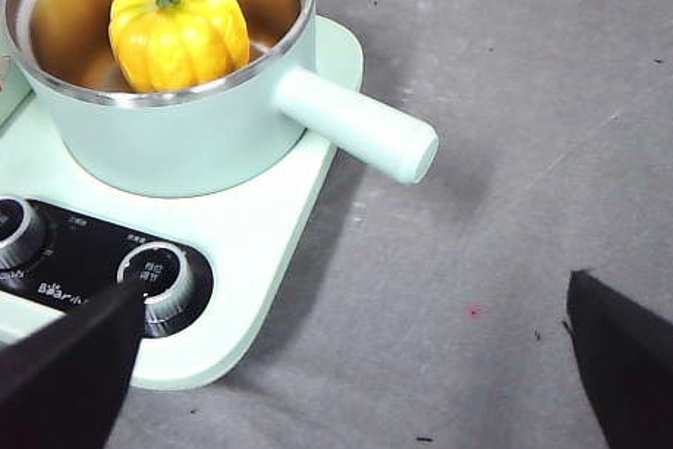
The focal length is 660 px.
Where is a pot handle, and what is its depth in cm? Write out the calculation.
Position in the image: (396, 143)
Edge pixels: (278, 85), (432, 162)
Size in the image = √((432 − 278)² + (162 − 85)²) = 172 px
True size ≈ 8.6 cm
Depth = focal length × true size ÷ size in the image = 660 × 8.6 ÷ 172 = 33.0 cm
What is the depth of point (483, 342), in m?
0.374
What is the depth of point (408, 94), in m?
0.488
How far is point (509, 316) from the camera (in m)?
0.384
